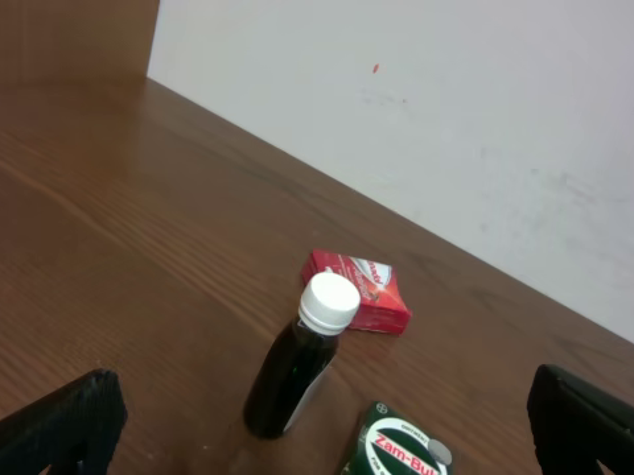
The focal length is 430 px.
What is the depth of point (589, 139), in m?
0.511
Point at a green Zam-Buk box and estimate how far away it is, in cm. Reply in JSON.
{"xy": [396, 450], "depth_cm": 26.3}
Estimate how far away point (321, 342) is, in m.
0.227
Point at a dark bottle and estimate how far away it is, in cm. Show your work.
Pixel: (303, 351)
Endpoints: (274, 341), (324, 370)
Size in pixels = √((324 − 274)² + (370 − 341)²) = 58 px
True size ≈ 3.2 cm
Distance from the camera = focal length × true size ÷ size in pixels = 430 × 3.2 ÷ 58 = 23.7 cm
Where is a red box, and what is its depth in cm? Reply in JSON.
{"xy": [385, 314], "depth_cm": 37.6}
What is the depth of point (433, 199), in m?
0.612
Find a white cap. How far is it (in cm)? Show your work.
Pixel: (329, 305)
Endpoints: (315, 330), (343, 275)
Size in pixels = √((343 − 315)² + (330 − 275)²) = 62 px
True size ≈ 3.4 cm
Distance from the camera = focal length × true size ÷ size in pixels = 430 × 3.4 ÷ 62 = 23.6 cm
